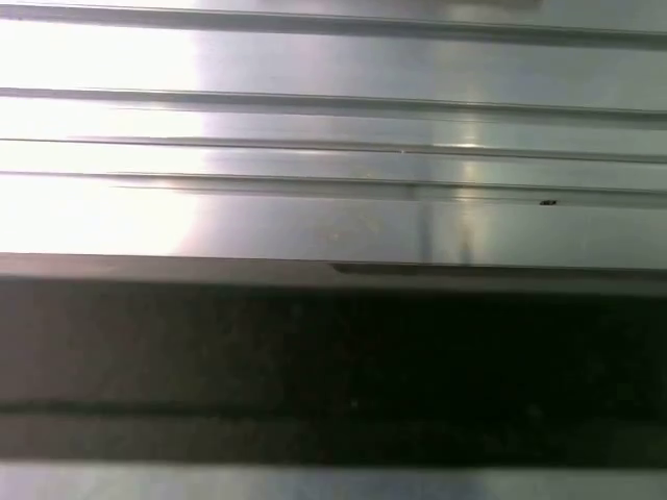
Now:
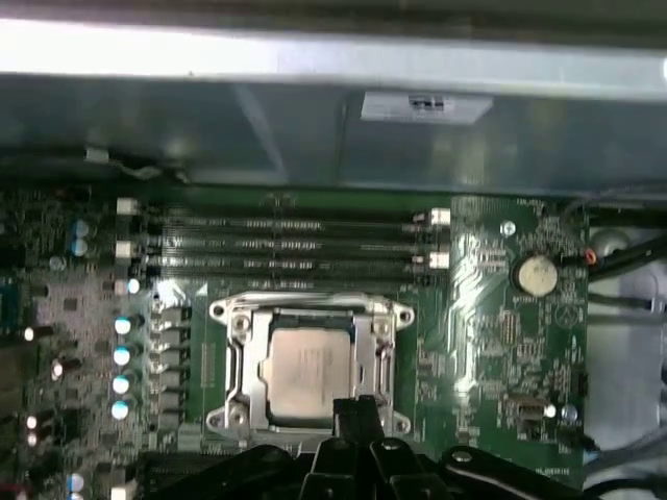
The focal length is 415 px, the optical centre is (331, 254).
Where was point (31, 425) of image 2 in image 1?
out of view
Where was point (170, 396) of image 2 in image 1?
out of view
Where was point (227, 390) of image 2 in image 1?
out of view
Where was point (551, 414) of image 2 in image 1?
out of view
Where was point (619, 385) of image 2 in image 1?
out of view
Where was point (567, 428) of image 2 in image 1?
out of view
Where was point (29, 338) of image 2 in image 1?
out of view
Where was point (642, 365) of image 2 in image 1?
out of view
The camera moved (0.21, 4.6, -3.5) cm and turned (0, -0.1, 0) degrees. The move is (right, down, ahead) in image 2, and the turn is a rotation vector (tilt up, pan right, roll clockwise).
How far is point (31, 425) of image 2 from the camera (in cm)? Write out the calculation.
Match in image 1: out of view, so can't triangulate
Estimated depth ≈ 19.2 cm
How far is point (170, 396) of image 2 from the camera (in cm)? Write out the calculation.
Match in image 1: out of view, so can't triangulate
Estimated depth ≈ 20.0 cm
